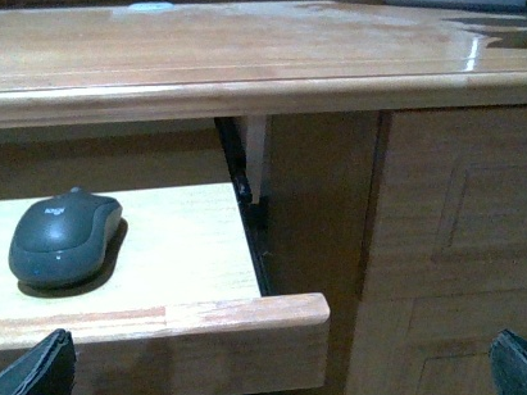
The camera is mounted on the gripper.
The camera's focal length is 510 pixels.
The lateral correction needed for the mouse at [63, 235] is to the left.
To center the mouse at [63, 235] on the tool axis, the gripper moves 10.2 cm left and 6.9 cm down.
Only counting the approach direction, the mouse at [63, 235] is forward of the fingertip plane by 16.4 cm.
